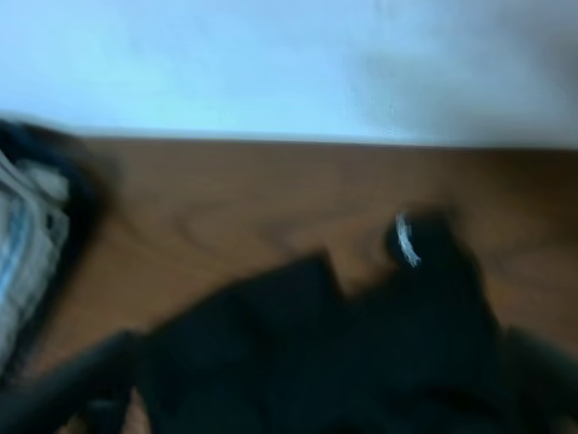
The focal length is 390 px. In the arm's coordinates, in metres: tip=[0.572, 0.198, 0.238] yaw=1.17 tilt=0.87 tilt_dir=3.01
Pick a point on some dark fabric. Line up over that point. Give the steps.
Dark fabric: at (284, 359)
Where the gripper would land: (405, 373)
Offset right in the picture ≈ -0.102 m
Offset up in the picture ≈ 0.010 m
Picture right, in the arm's axes = (cos(yaw), sin(yaw)) = (cos(1.17), sin(1.17)) = (0.390, 0.921)
Picture up, in the arm's axes = (-sin(yaw), cos(yaw)) = (-0.921, 0.390)
Move = offset right × picture right + offset up × picture up = -0.102 × (0.390, 0.921) + 0.010 × (-0.921, 0.390) = (-0.049, -0.090) m
Target = tip + move = (0.572, 0.198) + (-0.049, -0.090) = (0.523, 0.108) m
Distance to move = √((-0.049)² + (-0.090)²) = 0.102 m
Lined up to begin with (within 0.02 m)? 0.102 ≥ 0.02, so no
